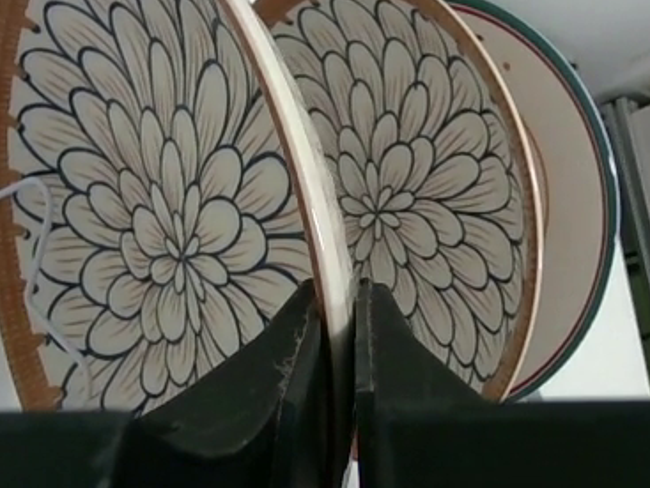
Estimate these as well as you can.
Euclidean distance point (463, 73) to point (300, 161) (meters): 0.153
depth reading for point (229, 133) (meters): 0.148
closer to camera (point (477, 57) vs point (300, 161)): point (300, 161)
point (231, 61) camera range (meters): 0.140
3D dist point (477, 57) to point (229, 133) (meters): 0.113
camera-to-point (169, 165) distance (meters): 0.164
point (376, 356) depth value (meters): 0.100
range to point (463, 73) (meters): 0.252
